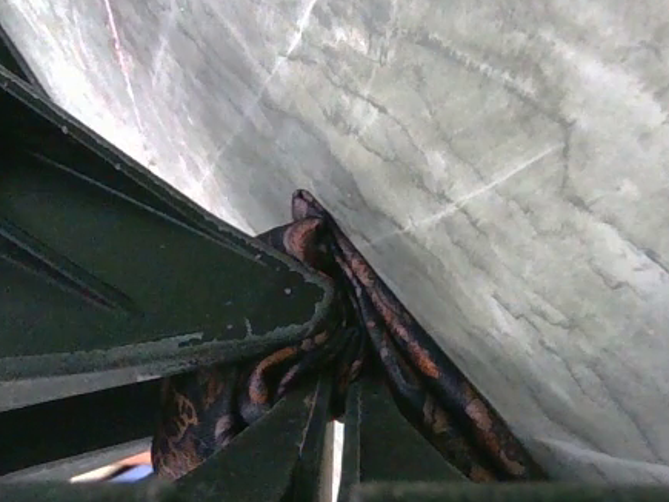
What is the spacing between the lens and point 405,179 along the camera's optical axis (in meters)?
0.099

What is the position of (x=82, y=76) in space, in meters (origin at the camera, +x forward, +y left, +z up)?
(0.288, 0.105, 0.073)

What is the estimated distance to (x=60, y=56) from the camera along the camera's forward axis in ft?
1.002

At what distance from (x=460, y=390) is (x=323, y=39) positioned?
0.201 feet

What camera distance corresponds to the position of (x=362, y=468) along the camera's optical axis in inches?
3.20

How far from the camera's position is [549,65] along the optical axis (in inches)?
2.52

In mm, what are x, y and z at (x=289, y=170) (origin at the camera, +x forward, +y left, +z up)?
(137, 9, 16)

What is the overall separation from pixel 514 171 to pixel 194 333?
0.066 meters

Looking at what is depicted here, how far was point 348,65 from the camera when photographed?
0.097 meters

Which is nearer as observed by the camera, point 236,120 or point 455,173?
point 455,173

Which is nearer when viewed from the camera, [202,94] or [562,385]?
[562,385]

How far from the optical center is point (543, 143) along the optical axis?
70 millimetres

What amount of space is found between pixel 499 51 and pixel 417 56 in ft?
0.047

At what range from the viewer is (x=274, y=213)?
0.160 meters

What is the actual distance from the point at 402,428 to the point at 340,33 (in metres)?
0.057

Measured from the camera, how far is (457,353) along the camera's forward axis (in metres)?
0.114

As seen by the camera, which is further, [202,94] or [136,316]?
[202,94]
